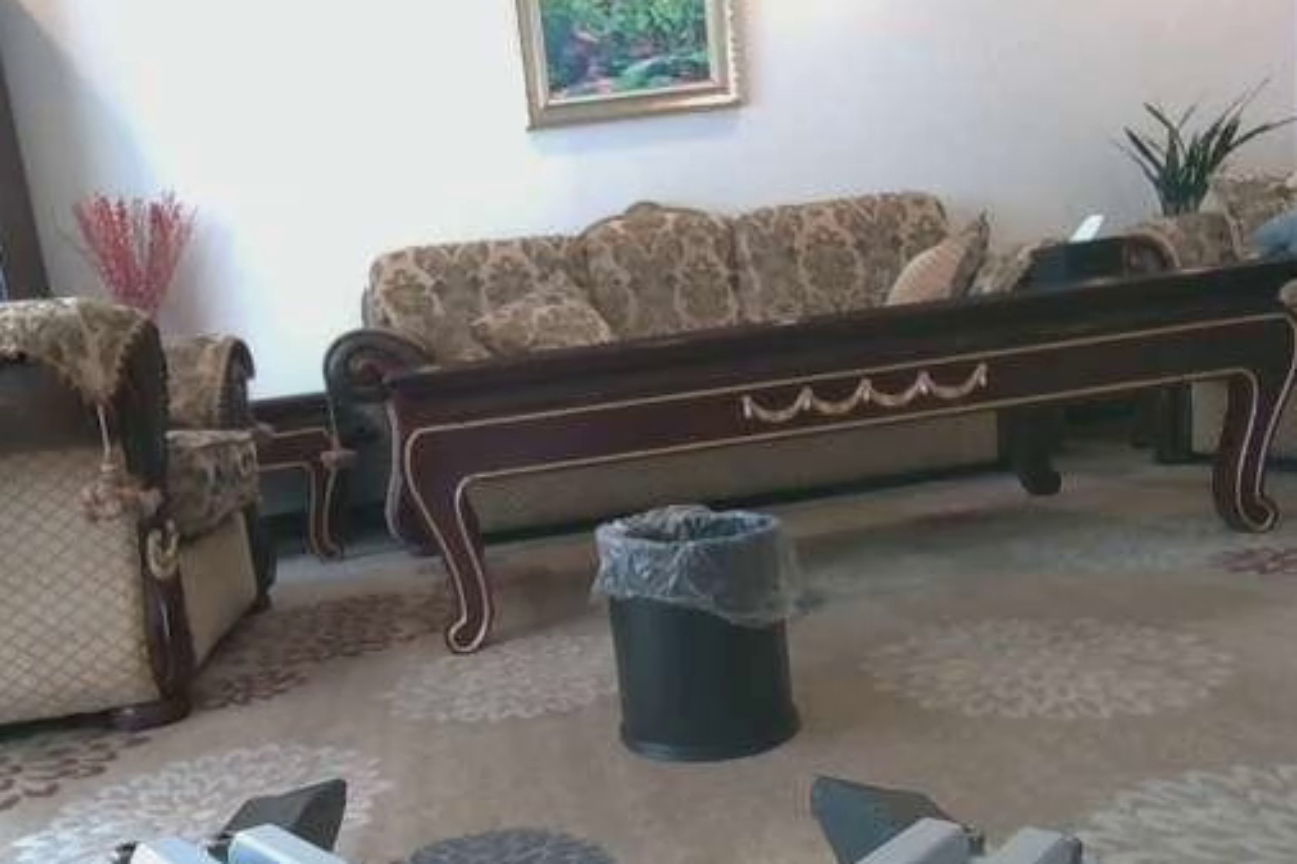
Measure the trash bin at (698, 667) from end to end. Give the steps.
True size ≈ 31.8 cm
Edges: (698, 508), (698, 760)
Apparent size = 760 - 508 = 252 px
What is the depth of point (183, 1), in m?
3.469
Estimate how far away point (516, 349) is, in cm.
309.0
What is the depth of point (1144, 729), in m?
1.108
